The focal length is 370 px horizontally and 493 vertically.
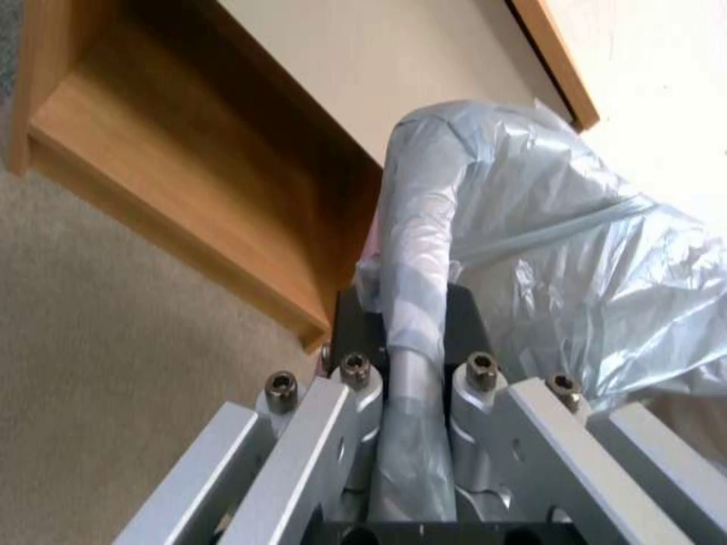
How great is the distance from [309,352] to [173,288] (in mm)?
204

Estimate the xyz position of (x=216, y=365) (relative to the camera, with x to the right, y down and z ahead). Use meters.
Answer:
(-0.185, 0.089, 0.466)

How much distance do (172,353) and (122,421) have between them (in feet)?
0.250

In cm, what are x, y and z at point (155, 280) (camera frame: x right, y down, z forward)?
(-25.2, 0.8, 44.8)

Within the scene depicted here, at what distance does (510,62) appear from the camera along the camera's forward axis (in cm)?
28.7

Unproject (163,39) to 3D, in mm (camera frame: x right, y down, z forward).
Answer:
(-270, -236, 497)

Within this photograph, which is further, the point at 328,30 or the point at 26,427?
the point at 26,427

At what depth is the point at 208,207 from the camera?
457 mm

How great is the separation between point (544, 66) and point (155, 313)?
1.454ft

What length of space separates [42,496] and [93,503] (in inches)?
1.50

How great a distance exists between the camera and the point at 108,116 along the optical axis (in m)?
0.407

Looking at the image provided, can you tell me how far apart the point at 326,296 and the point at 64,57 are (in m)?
0.355

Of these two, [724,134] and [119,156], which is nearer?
[119,156]

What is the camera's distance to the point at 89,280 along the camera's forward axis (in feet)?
1.312

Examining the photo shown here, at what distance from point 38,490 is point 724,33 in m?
1.005

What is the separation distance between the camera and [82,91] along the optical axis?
0.395 metres

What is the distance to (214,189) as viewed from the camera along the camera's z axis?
473mm

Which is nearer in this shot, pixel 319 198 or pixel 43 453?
pixel 43 453

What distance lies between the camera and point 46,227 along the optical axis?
0.389 metres

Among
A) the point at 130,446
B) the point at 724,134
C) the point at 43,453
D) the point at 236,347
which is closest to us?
the point at 43,453

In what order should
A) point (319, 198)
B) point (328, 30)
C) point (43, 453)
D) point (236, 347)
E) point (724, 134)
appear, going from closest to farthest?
point (328, 30) < point (43, 453) < point (236, 347) < point (319, 198) < point (724, 134)

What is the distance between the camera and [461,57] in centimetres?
28.9

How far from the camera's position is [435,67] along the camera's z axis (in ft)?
0.972
